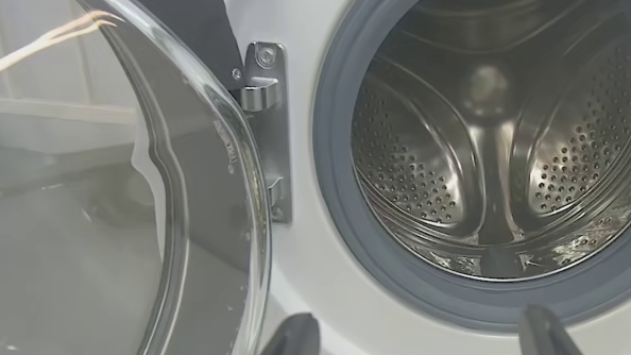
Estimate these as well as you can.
### Depth reading at the surface at [576, 222]?
16.6 inches

### From the camera, how far is the surface at [629, 189]?
15.5 inches

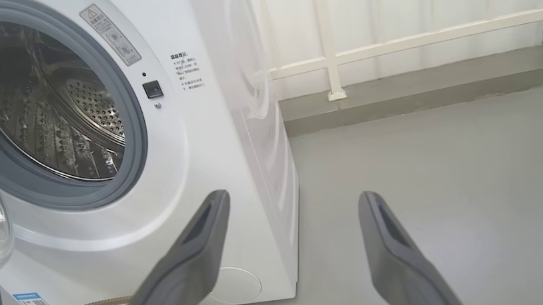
### Depth reading at the surface at [327, 234]?
30.2 inches

### From the camera, how far is the surface at [142, 50]?
16.3 inches

